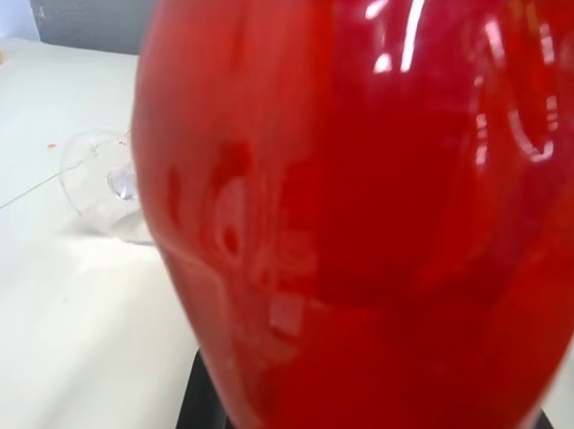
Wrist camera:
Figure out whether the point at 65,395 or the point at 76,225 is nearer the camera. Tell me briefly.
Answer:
Closer: the point at 65,395
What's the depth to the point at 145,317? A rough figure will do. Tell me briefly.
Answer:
Close to 23 centimeters.
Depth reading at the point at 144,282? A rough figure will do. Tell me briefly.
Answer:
Around 25 centimeters.
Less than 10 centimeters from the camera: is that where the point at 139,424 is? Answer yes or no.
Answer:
no
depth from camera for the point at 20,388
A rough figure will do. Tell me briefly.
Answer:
Estimated at 20 centimeters.
